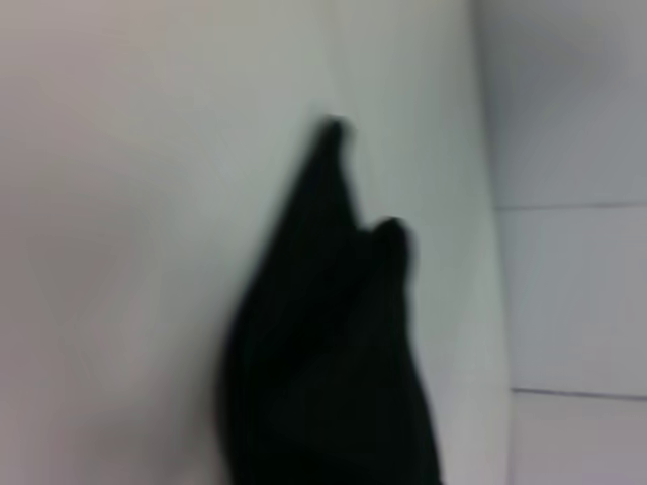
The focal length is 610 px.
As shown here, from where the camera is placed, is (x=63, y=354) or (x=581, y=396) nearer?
(x=63, y=354)

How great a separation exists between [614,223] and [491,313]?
0.24 metres

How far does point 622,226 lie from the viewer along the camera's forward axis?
95.9 centimetres

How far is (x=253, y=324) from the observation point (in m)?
0.21

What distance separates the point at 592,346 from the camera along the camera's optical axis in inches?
42.89

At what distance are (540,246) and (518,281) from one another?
0.08 metres

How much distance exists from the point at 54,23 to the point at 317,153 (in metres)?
0.15

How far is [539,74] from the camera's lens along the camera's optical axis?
86.1 centimetres

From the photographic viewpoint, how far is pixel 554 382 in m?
1.16

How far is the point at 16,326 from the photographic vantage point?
0.399 ft

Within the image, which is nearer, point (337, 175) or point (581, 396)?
point (337, 175)

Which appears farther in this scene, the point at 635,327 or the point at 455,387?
the point at 635,327

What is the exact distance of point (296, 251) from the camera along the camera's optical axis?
247mm

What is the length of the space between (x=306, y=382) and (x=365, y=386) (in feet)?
0.24

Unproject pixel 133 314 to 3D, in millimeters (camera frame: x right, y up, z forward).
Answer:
(-46, -17, 155)

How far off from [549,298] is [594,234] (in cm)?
14.2

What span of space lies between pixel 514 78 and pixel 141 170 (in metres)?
0.81

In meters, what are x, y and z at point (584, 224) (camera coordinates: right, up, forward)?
(0.420, 0.034, 0.973)

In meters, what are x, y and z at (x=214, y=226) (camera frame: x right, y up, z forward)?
(-0.032, 0.006, 0.195)

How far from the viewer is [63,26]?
13.9 cm

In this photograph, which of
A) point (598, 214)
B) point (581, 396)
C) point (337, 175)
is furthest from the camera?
point (581, 396)

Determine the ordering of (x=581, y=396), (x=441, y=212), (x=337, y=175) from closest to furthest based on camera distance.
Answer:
(x=337, y=175), (x=441, y=212), (x=581, y=396)

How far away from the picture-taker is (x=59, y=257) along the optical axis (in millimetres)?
133
